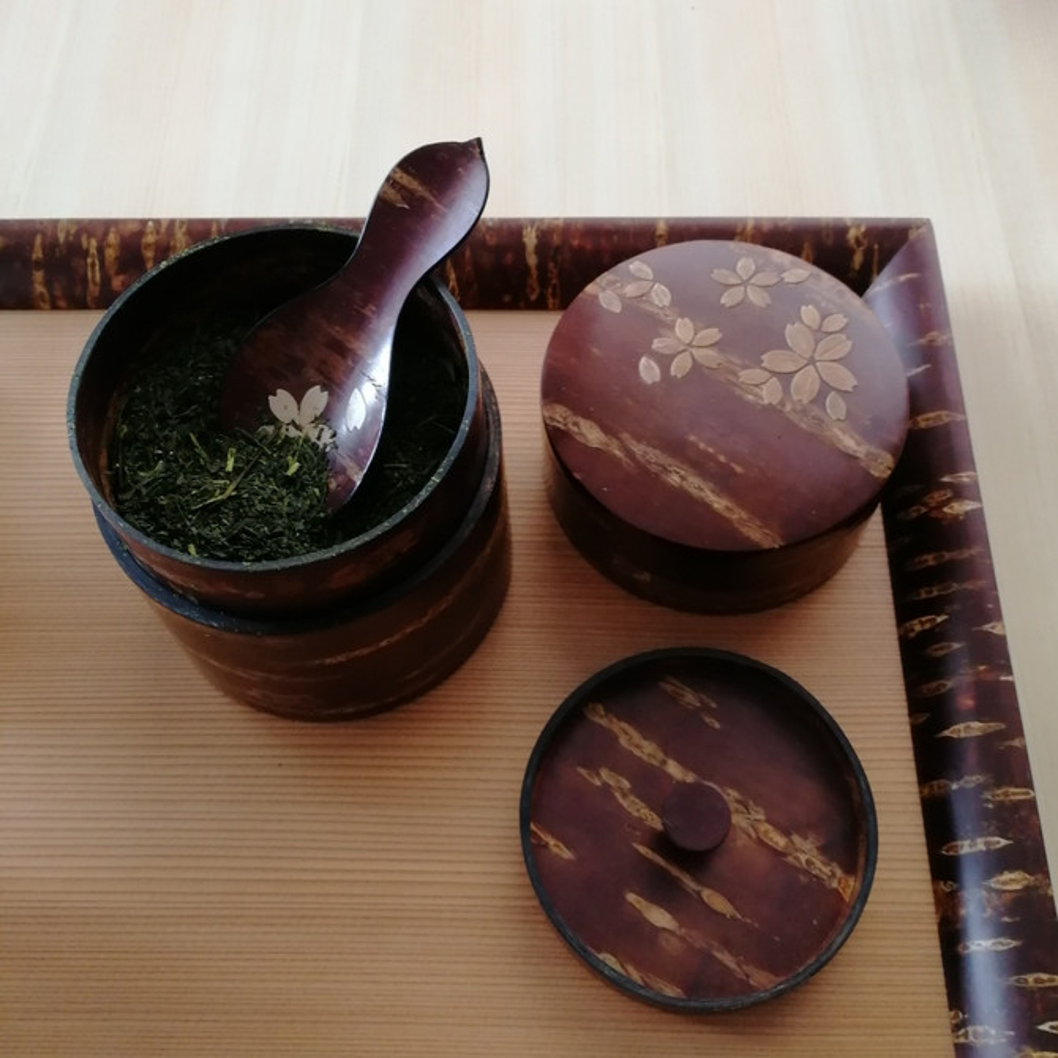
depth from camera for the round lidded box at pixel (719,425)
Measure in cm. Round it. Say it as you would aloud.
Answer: Thirty-six centimetres
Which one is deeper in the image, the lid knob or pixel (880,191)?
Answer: Pixel (880,191)
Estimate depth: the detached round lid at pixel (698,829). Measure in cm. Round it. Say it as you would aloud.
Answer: Thirty-three centimetres
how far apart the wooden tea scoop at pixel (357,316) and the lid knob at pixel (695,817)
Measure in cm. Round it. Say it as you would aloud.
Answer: Twelve centimetres
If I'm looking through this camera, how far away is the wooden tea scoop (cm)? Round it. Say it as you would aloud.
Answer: Thirty-four centimetres
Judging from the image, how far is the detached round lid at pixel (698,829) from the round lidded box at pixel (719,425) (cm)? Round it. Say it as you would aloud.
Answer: Nine centimetres
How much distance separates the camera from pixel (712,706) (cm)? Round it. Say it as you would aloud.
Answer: Thirty-six centimetres
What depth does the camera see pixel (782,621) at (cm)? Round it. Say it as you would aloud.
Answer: Thirty-eight centimetres
